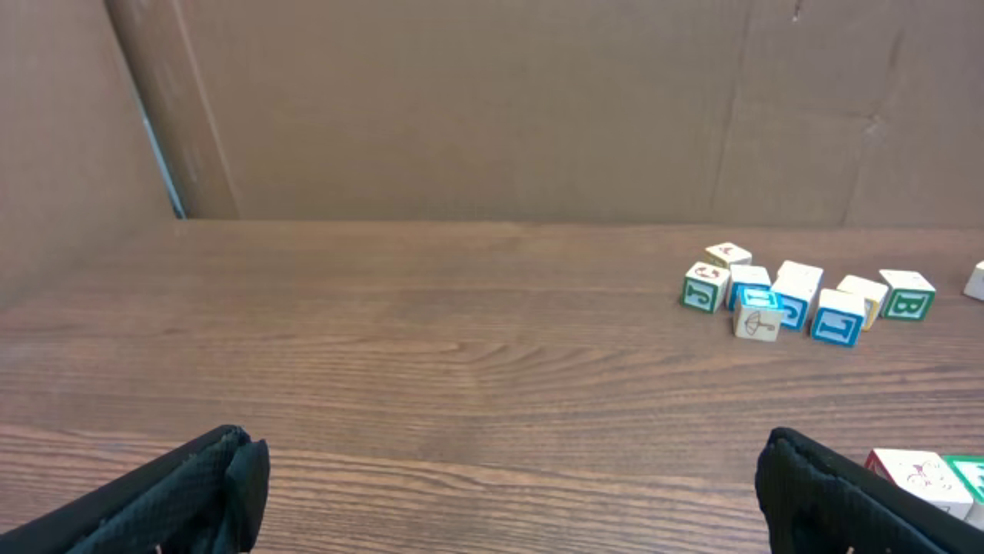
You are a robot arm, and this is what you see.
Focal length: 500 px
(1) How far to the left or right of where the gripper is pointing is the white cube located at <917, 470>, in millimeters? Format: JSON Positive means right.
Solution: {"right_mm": 210}
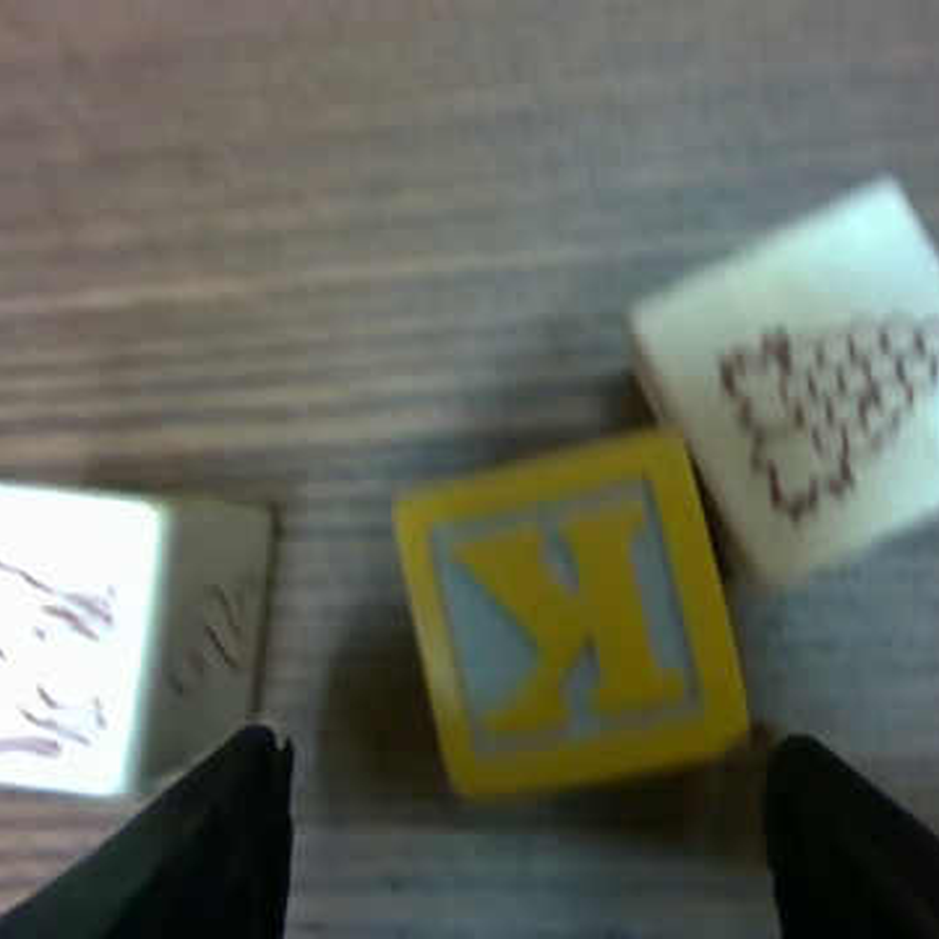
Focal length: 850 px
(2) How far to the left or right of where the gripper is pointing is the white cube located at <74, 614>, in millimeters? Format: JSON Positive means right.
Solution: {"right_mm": -49}
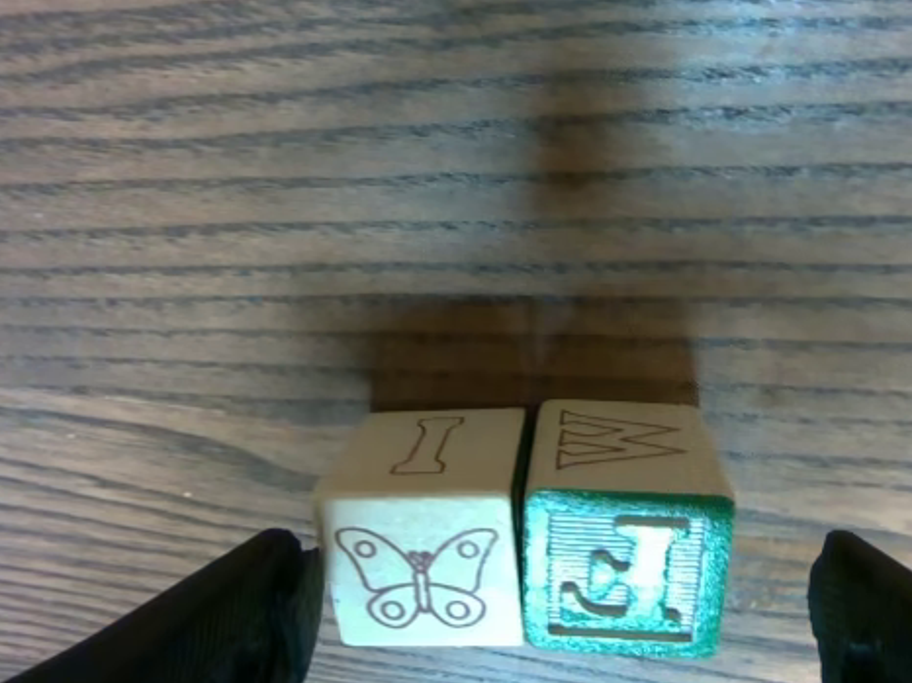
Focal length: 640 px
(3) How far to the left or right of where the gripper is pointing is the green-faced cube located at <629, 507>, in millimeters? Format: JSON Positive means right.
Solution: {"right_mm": 13}
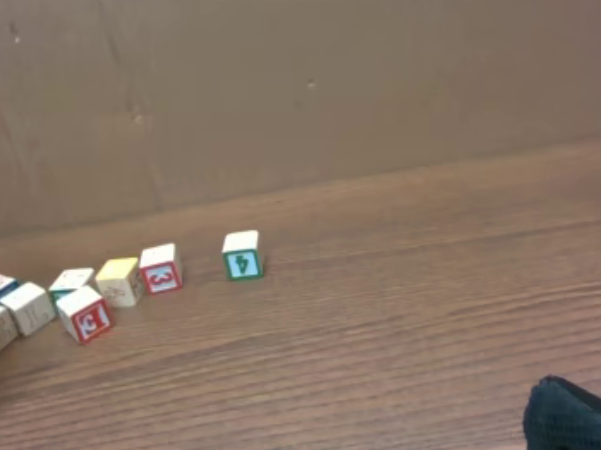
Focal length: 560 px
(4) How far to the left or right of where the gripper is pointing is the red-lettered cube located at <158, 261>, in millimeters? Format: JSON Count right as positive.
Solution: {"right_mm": -89}
